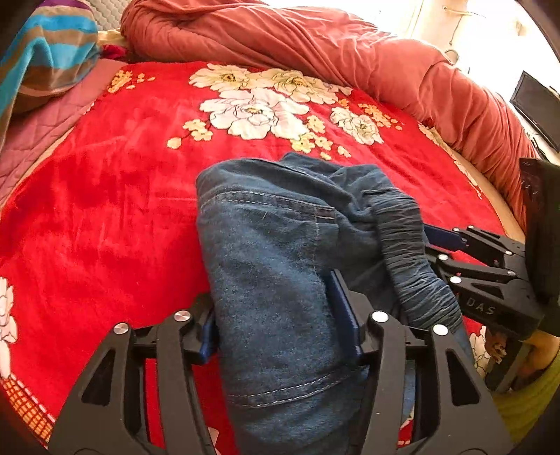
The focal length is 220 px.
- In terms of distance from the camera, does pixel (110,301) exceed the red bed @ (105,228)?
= No
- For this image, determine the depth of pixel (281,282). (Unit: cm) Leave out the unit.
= 9.1
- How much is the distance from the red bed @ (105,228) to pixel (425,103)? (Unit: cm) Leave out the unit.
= 74.4
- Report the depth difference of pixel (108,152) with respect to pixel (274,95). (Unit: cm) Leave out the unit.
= -14.7
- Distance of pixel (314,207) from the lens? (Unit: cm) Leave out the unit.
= 12.0
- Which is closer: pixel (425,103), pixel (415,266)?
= pixel (415,266)
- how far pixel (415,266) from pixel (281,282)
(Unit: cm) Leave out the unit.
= 7.9
